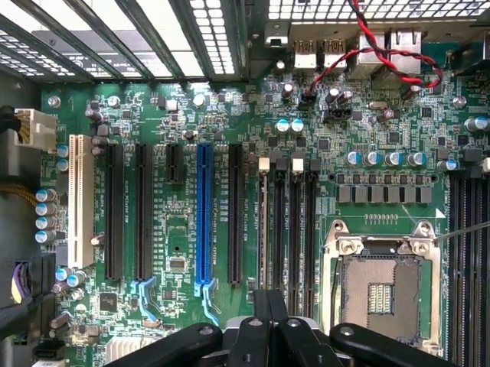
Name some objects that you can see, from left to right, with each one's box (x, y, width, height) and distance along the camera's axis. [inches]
1. silver cylindrical capacitor: [34, 230, 23, 14]; 7.7 in
2. silver cylindrical capacitor: [35, 216, 21, 14]; 7.8 in
3. silver cylindrical capacitor: [36, 188, 21, 15]; 7.8 in
4. green computer motherboard: [42, 72, 446, 295]; 7.6 in
5. silver cylindrical capacitor: [50, 311, 21, 19]; 7.9 in
6. silver cylindrical capacitor: [55, 268, 20, 13]; 7.8 in
7. white expansion slot: [67, 135, 28, 133]; 7.5 in
8. silver cylindrical capacitor: [67, 271, 20, 16]; 7.8 in
9. black expansion slot: [104, 145, 21, 136]; 7.8 in
10. black expansion slot: [134, 145, 19, 136]; 7.7 in
11. black expansion slot: [227, 144, 17, 140]; 7.6 in
12. black memory slot: [288, 173, 14, 143]; 7.5 in
13. black memory slot: [303, 172, 15, 146]; 7.4 in
14. silver cylindrical capacitor: [325, 87, 15, 17]; 7.4 in
15. silver cylindrical capacitor: [336, 90, 17, 15]; 7.4 in
16. silver cylindrical capacitor: [376, 109, 18, 14]; 7.3 in
17. silver cylindrical capacitor: [384, 152, 19, 15]; 7.5 in
18. silver cylindrical capacitor: [400, 85, 21, 16]; 7.4 in
19. silver cylindrical capacitor: [407, 152, 19, 15]; 7.4 in
20. silver cylindrical capacitor: [464, 116, 26, 16]; 7.4 in

